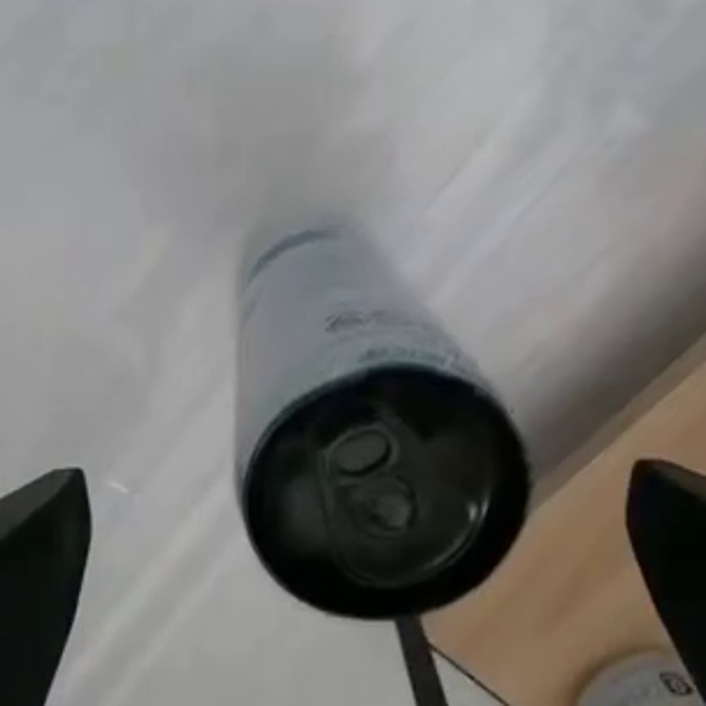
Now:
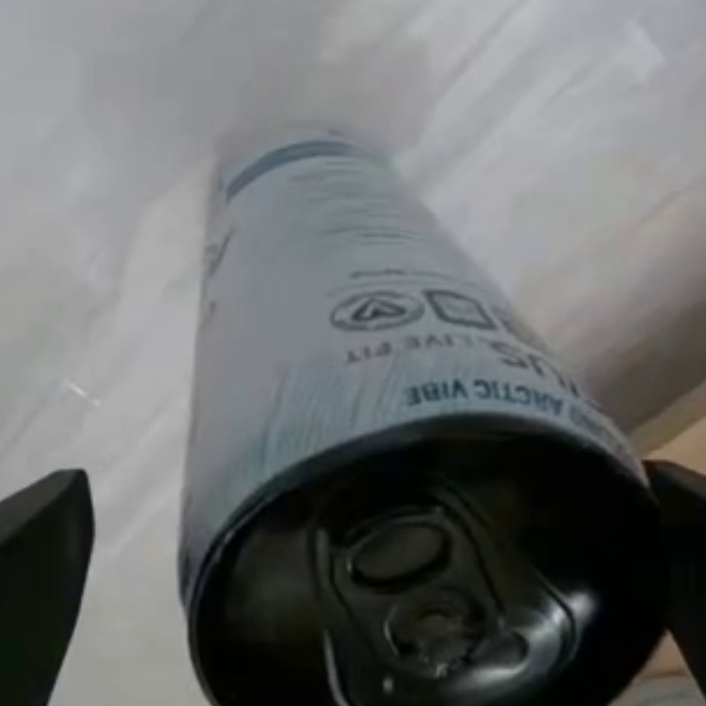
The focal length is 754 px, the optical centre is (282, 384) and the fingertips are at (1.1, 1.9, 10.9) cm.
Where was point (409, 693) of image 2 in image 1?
[380, 551]
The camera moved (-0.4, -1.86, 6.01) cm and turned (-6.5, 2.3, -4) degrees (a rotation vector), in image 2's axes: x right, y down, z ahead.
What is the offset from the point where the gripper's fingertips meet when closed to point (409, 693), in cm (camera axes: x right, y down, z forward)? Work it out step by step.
In image 1: (380, 551)
Lens distortion: small
Without the rotation = (380, 551) rotated by (6.5, -2.3, 4) degrees = (339, 468)
Shift in y = 468 - 693 = -225 px
Pixels from centre = 468 - 384 = 84 px
Depth = (focal length × move down - pixels from centre × move ahead) / shift = (754 × (-1.86) - 84 × 6.01) / (-225) = (-1402.44 - 504.84) / (-225) = -1907.28 / (-225) = 8.5 cm
Right of the camera = (x - centre x) × depth / focal length = (409 - 282) × 8.5 / 754 = 1.4 cm
Down from the camera = (y - centre y) × depth / focal length = (693 - 384) × 8.5 / 754 = 3.5 cm
From the fingertips = (right, down, depth) - fingertips = (1.4, 3.5, 8.5) - (1.1, 1.9, 10.9) = (0.3, 1.6, -2.4) cm
If I closed now, would that point be between the fingertips? maybe
